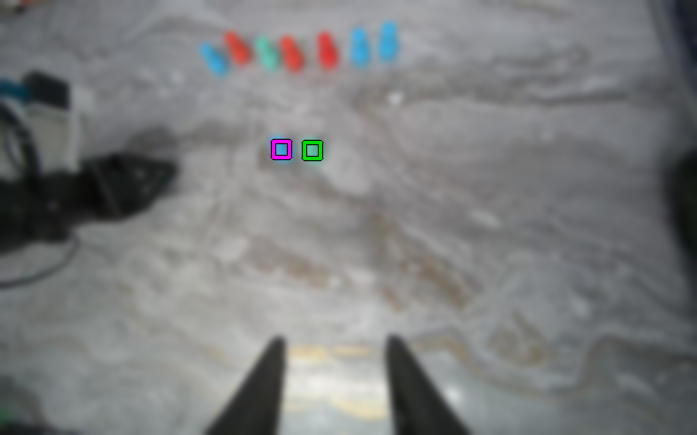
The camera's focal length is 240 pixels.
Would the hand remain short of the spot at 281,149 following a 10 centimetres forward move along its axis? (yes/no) yes
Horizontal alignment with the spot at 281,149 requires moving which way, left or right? left
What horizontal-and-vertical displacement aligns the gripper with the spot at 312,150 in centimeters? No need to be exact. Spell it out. left: three centimetres, then up: two centimetres
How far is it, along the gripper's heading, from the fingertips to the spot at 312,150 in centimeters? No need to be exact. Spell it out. twenty-three centimetres
